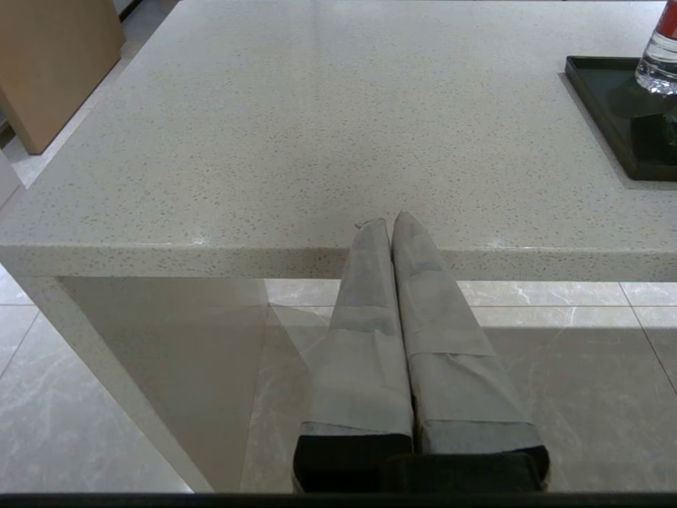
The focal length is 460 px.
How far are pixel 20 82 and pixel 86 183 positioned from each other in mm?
1940

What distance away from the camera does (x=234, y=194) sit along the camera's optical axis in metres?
0.42

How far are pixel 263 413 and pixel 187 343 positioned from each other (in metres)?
0.53

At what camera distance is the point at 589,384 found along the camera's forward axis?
1.20 metres

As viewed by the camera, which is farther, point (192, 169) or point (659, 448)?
point (659, 448)

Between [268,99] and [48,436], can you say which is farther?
[48,436]

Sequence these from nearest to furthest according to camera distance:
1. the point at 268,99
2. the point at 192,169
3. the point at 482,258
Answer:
the point at 482,258
the point at 192,169
the point at 268,99

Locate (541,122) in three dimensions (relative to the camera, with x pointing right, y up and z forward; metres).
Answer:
(0.228, 0.148, 0.509)

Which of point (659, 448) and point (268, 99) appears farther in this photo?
point (659, 448)

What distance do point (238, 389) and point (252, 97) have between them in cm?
71.3

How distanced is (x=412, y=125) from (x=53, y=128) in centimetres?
218.3

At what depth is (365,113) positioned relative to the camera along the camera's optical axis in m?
0.52

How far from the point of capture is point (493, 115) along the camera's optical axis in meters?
0.52

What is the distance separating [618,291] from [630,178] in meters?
1.12

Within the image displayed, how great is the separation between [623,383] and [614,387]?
3.0cm

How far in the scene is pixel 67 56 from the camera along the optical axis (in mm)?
2229

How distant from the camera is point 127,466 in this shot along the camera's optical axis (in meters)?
1.13

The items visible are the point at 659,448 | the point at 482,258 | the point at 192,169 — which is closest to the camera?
the point at 482,258

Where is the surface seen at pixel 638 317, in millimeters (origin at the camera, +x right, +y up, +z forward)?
(886, -186, 1320)

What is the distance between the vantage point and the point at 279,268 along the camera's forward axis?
0.39 meters

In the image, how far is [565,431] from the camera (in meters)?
1.12

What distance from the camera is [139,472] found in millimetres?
1121

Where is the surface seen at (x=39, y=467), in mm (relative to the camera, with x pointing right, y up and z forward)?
(-745, -533, 1139)
